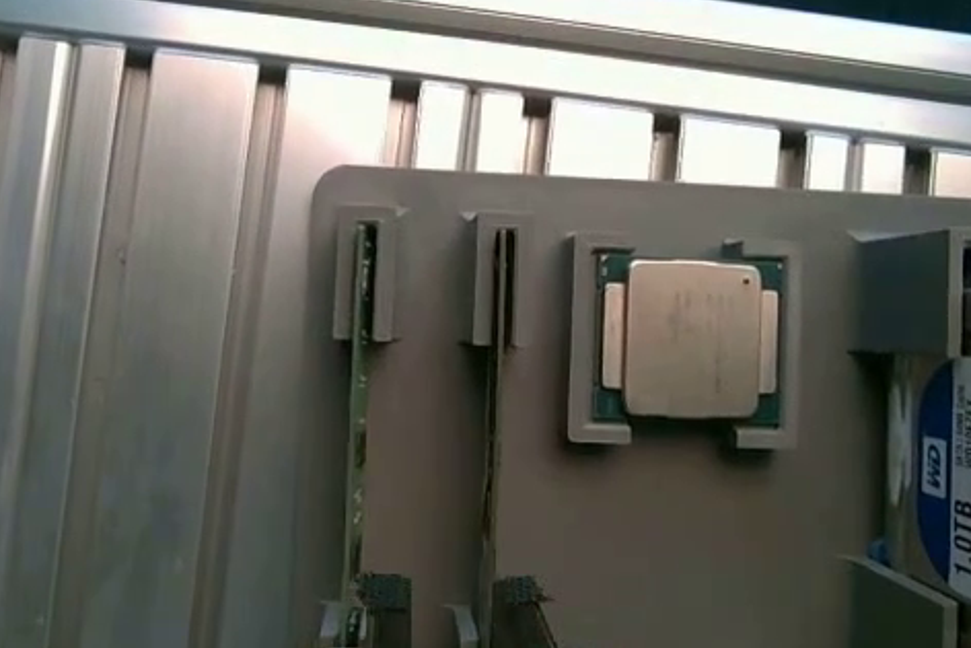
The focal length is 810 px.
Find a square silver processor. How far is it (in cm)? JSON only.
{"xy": [692, 309], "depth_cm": 22.1}
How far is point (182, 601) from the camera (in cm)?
23.4
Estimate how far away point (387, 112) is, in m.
0.244
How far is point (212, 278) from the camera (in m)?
0.239
